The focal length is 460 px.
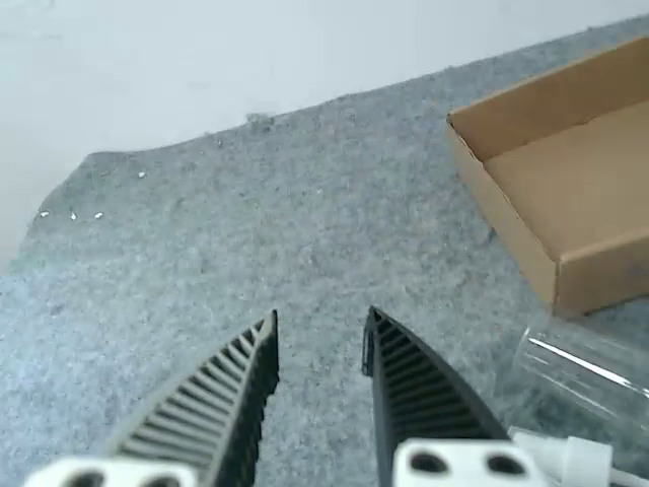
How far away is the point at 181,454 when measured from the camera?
7.7 centimetres

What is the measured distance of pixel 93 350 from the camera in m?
0.409

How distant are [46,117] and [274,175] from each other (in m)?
0.399

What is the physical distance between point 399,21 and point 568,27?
0.178 meters

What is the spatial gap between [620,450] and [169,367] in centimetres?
29.8

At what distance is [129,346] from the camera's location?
15.55 inches

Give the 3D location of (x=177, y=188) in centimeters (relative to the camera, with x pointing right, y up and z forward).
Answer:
(-16.8, 7.3, 53.1)

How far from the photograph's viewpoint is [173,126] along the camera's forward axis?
0.649 m

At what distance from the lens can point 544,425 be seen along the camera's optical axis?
8.93 inches

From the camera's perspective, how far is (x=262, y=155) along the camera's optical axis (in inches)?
20.07

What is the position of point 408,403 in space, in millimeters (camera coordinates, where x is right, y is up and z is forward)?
(17, -31, 93)

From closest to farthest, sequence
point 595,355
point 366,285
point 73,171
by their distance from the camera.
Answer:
point 595,355
point 366,285
point 73,171

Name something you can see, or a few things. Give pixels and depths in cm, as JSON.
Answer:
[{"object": "bottle", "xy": [583, 375], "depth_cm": 22.5}]

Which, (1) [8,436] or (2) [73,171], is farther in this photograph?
(2) [73,171]

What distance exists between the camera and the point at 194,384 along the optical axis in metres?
0.095

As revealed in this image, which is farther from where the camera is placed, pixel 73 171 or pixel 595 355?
pixel 73 171

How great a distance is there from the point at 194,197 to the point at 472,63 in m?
0.347

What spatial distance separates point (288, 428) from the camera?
28.1 cm
